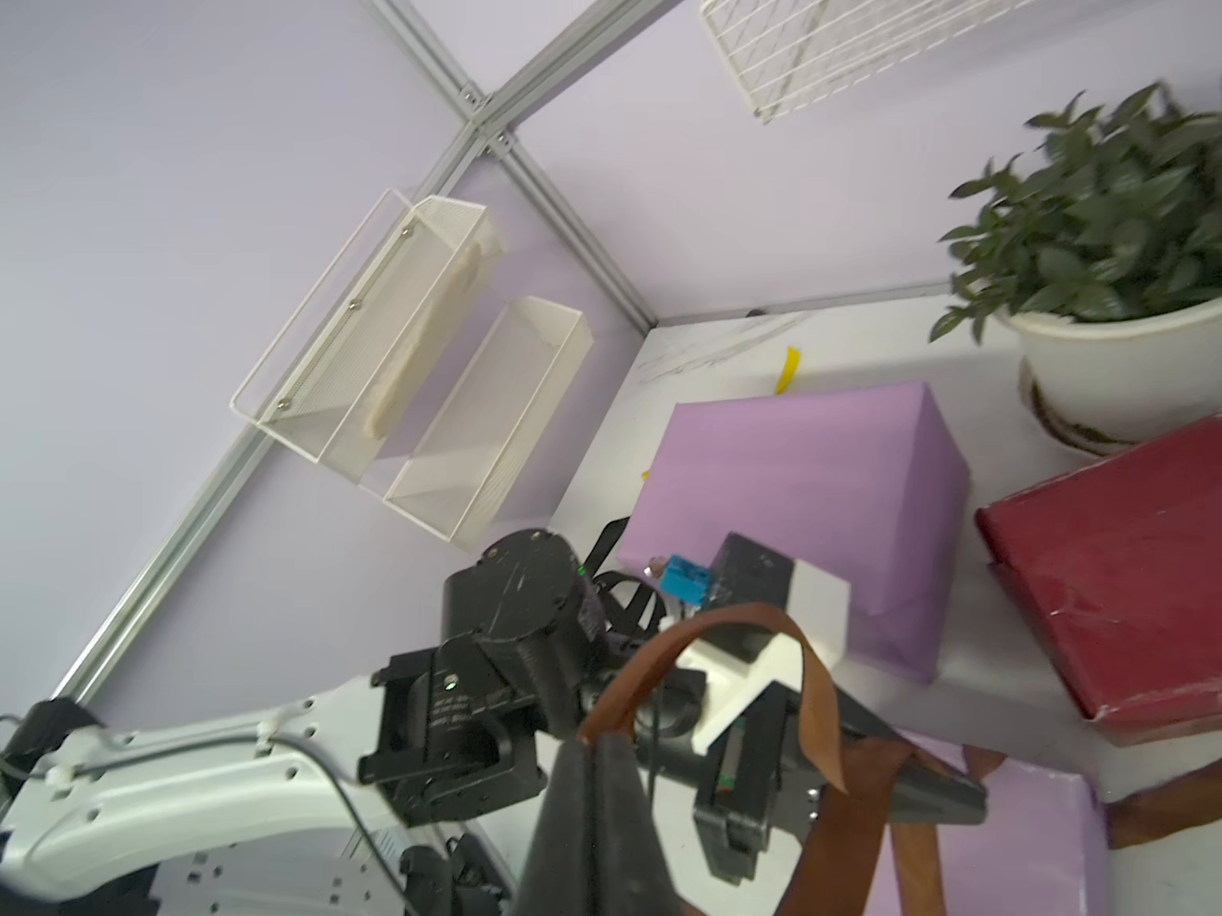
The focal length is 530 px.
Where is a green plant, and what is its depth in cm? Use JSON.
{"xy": [1170, 202], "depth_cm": 28.1}
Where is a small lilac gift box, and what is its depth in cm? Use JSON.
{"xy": [832, 476], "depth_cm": 39.4}
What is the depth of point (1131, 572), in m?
0.302
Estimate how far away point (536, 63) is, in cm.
62.1
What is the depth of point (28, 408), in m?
0.511
